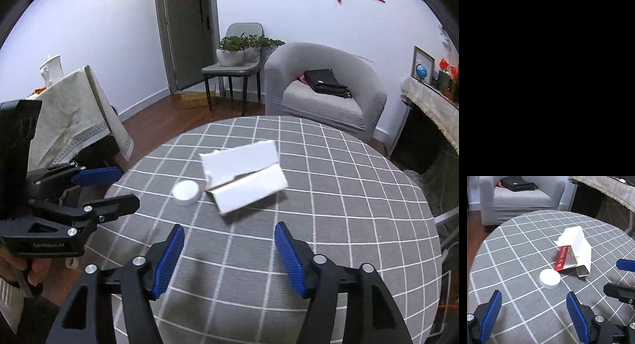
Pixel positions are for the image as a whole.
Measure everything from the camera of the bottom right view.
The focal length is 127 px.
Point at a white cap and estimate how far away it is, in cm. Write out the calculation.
Position in the image: (549, 278)
Edges: (539, 275), (560, 282)
Size in the image = sqrt((560 - 539)^2 + (282 - 275)^2) = 22 px
Actual size ≈ 3.1 cm
Depth = focal length * actual size / size in the image = 127 * 3.1 / 22 = 17.9 cm
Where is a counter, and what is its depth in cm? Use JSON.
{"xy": [513, 330], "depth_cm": 12.6}
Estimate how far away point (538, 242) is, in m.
0.245
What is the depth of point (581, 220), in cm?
35.5
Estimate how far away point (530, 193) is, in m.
1.014
